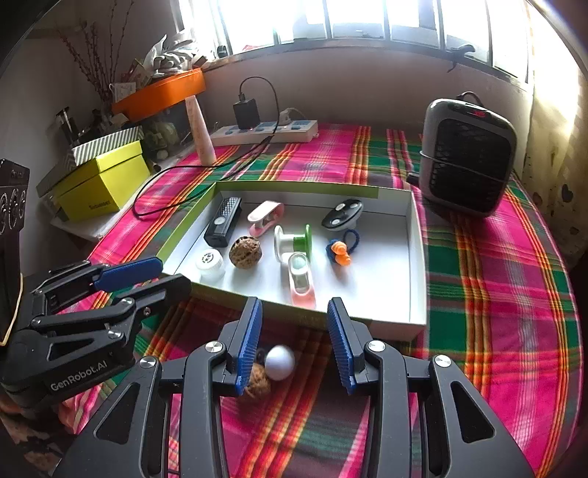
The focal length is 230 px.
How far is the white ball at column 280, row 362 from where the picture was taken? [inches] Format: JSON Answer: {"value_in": 5.2}
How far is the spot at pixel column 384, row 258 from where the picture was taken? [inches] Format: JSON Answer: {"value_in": 7.9}
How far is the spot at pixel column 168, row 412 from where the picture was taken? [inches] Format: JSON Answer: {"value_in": 2.2}
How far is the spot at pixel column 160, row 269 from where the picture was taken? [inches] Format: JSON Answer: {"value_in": 6.2}
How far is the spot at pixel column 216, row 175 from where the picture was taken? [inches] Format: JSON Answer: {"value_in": 14.5}
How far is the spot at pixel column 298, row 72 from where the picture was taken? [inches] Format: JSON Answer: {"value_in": 17.4}
